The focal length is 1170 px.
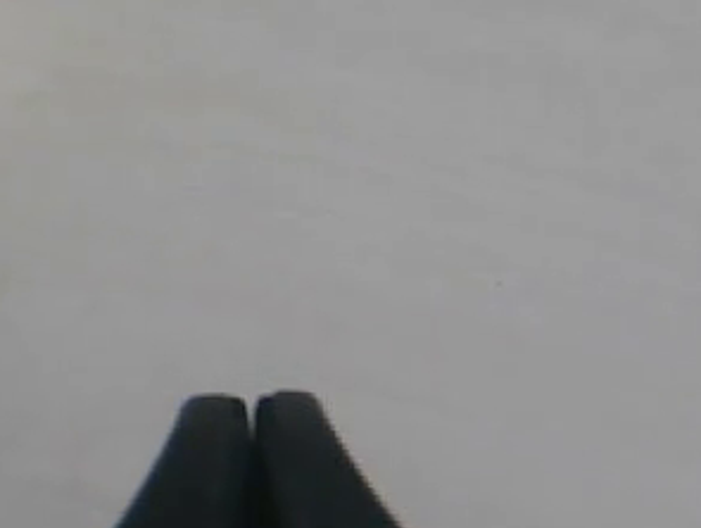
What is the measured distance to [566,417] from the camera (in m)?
0.39

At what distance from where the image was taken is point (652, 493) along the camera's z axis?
1.237 ft

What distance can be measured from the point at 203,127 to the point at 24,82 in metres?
0.07

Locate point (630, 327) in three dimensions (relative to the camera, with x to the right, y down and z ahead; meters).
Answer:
(0.091, 0.020, 0.400)

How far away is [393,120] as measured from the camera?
42.9 cm

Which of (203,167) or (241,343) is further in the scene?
(203,167)

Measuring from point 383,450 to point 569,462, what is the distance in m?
0.06

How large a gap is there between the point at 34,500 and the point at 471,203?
17.7 cm

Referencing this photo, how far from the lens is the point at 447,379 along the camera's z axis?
1.272ft

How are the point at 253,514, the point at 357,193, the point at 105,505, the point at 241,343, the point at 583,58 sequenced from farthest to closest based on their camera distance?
the point at 583,58 → the point at 357,193 → the point at 241,343 → the point at 105,505 → the point at 253,514

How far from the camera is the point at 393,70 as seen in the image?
0.44 meters

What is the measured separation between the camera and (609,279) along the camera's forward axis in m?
0.41

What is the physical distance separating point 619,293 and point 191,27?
18.4cm

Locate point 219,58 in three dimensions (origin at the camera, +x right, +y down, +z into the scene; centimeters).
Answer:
(-4.9, -7.8, 43.6)

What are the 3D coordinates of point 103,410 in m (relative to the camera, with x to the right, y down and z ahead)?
(-0.079, 0.047, 0.376)

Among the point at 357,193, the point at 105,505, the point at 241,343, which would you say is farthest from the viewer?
the point at 357,193

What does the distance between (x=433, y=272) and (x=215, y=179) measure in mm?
83

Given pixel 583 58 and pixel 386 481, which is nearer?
pixel 386 481

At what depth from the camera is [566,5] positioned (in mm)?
455

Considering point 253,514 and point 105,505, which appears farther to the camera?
point 105,505

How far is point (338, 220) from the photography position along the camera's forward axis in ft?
1.34

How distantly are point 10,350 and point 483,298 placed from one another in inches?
6.23

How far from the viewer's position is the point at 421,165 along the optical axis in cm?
42.1
